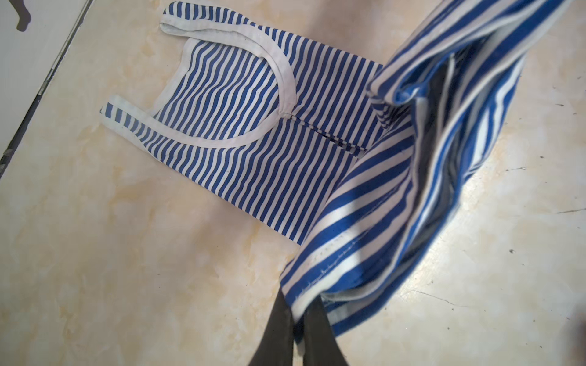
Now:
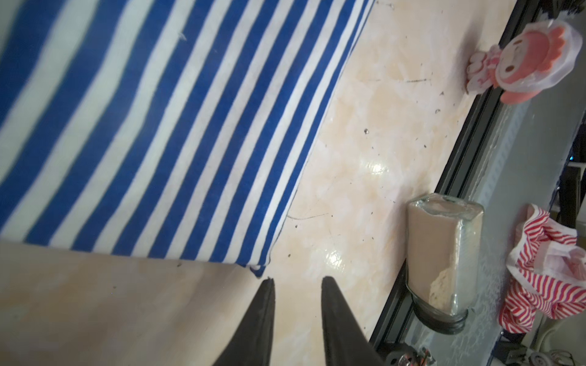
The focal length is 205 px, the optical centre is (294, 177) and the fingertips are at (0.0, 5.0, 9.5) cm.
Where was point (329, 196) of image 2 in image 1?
[480, 295]
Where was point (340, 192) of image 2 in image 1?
[491, 294]
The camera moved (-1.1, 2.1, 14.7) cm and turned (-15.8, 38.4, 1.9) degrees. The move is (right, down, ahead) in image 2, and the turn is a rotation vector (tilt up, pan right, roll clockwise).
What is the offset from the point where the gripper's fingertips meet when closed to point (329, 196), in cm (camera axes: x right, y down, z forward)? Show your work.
In image 1: (480, 295)
Lens distortion: small
Without the rotation = (480, 295) rotated by (15.8, -38.4, -1.9) degrees = (303, 206)
Shift in x = 303 − 329 = -26 px
Pixels from centre = 303 − 294 = 9 px
Depth = (focal length × move right − pixels from centre × move ahead) / shift = (205 × (-1.1) − 9 × 14.7) / (-26) = (-225.5 − 132.3) / (-26) = -357.8 / (-26) = 13.8 cm
Right of the camera = (x − centre x) × depth / focal length = (329 − 294) × 13.8 / 205 = 2.4 cm
Down from the camera = (y − centre y) × depth / focal length = (196 − 177) × 13.8 / 205 = 1.3 cm
From the fingertips = (right, down, depth) − fingertips = (2.4, 1.3, 13.8) − (0.0, 5.0, 9.5) = (2.4, -3.7, 4.3) cm
Between the fingers? no
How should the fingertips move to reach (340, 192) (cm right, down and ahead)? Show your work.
In image 1: (491, 294)
Lens distortion: small
Without the rotation = (491, 294) rotated by (15.8, -38.4, -1.9) degrees = (308, 204)
Shift in x = 308 − 340 = -32 px
Pixels from centre = 308 − 294 = 14 px
Depth = (focal length × move right − pixels from centre × move ahead) / shift = (205 × (-1.1) − 14 × 14.7) / (-32) = (-225.5 − 205.8) / (-32) = -431.3 / (-32) = 13.5 cm
Right of the camera = (x − centre x) × depth / focal length = (340 − 294) × 13.5 / 205 = 3.0 cm
Down from the camera = (y − centre y) × depth / focal length = (192 − 177) × 13.5 / 205 = 1.0 cm
From the fingertips = (right, down, depth) − fingertips = (3.0, 1.0, 13.5) − (0.0, 5.0, 9.5) = (3.0, -4.0, 4.0) cm
Between the fingers? no
